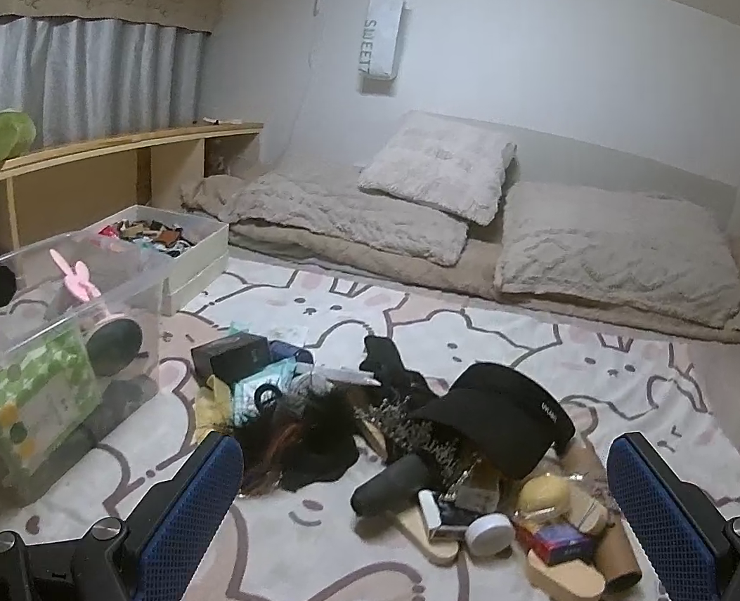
**Question:** What's the camera's distance to the spot at 464,324?
[a] 43.9 cm [b] 31.3 cm [c] 61.5 cm [d] 86.3 cm
**Answer:** d

**Question:** Find the distance between the spot at 700,38 and the spot at 475,413.
[a] 25.6 cm [b] 142.7 cm [c] 45.4 cm [d] 80.5 cm
**Answer:** b

**Question:** What's nearer the camera in this picture, the spot at 475,413 or the spot at 643,35?
[a] the spot at 643,35 [b] the spot at 475,413
**Answer:** b

